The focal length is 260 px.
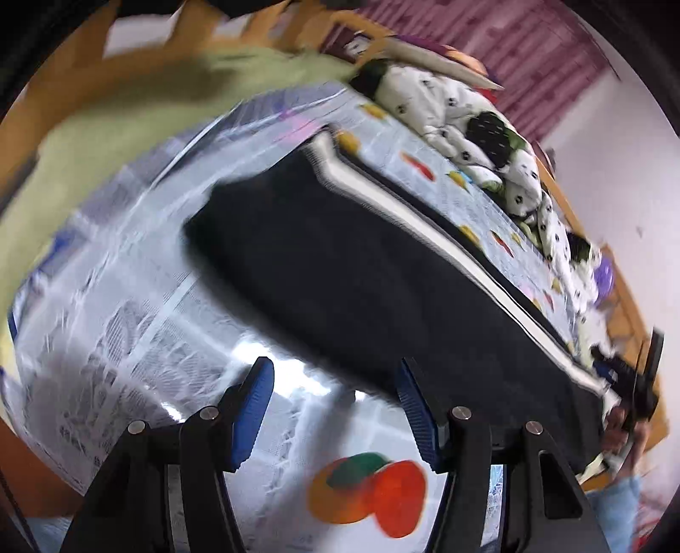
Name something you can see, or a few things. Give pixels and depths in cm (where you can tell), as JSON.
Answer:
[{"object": "green sheet", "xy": [85, 141]}, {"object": "fruit-print mat", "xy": [170, 305], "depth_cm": 10.8}]

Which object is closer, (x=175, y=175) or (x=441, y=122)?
(x=175, y=175)

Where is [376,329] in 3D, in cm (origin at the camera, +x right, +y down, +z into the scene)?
(2.3, 1.9, 14.5)

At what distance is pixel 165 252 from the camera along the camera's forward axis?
117 mm

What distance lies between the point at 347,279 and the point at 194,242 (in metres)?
0.091

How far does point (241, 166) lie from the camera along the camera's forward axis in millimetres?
186

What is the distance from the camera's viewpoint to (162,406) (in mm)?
85

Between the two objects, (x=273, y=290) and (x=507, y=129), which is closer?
(x=273, y=290)

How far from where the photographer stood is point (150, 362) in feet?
0.298

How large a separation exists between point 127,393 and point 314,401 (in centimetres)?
9.1

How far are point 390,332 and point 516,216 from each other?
76.3cm

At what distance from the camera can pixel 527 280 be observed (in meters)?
0.465

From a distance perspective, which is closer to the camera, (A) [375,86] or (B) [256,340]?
(B) [256,340]

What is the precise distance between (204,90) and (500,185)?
2.480 feet

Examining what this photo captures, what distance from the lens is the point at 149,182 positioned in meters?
0.121

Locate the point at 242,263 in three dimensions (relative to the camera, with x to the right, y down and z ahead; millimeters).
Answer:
(-47, -16, 126)

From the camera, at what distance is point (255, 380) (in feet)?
0.318

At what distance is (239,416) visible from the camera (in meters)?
0.074
